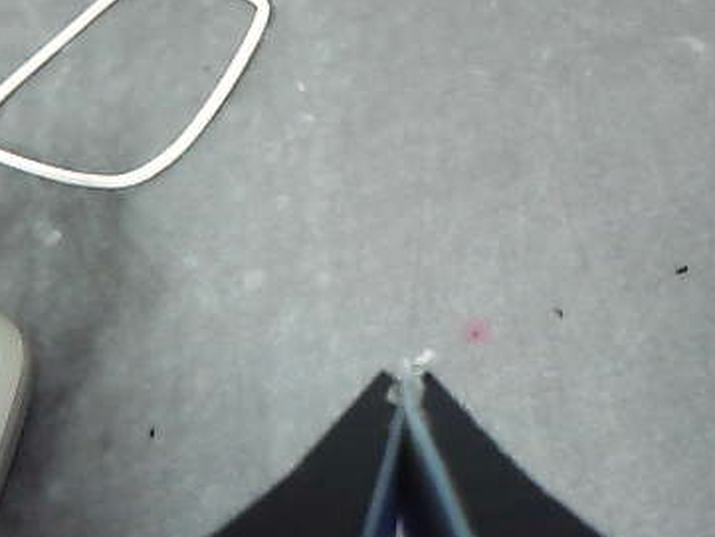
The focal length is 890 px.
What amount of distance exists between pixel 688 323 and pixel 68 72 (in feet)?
1.46

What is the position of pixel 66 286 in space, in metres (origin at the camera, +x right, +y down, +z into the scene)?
(-0.157, 0.009, 0.498)

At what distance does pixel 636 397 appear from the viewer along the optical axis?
1.102 ft

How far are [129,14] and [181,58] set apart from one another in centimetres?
7.7

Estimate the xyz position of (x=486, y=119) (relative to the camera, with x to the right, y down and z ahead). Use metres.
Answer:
(0.064, -0.074, 0.437)

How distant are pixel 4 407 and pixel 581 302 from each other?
0.873ft

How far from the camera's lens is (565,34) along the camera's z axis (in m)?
0.44

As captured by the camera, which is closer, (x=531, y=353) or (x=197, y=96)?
(x=531, y=353)

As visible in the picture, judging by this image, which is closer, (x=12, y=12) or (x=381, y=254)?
(x=381, y=254)

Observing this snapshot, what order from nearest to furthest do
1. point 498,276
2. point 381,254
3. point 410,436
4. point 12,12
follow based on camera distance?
point 410,436 → point 498,276 → point 381,254 → point 12,12

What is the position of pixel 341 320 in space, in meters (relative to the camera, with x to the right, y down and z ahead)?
(-0.007, 0.023, 0.411)

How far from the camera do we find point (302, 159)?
476mm

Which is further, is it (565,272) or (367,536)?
(565,272)

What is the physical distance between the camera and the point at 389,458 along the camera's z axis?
0.342 ft

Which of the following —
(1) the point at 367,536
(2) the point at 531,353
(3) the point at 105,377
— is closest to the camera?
(1) the point at 367,536

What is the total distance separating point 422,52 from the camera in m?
0.48

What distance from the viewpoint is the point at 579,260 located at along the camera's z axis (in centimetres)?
37.5

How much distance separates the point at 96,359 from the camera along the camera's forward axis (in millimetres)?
460

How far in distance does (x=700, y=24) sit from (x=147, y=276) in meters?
0.30

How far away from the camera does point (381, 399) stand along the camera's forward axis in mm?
116

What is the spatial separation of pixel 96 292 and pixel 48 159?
125mm

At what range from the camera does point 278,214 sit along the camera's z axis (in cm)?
46.2

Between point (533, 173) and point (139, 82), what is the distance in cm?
28.2
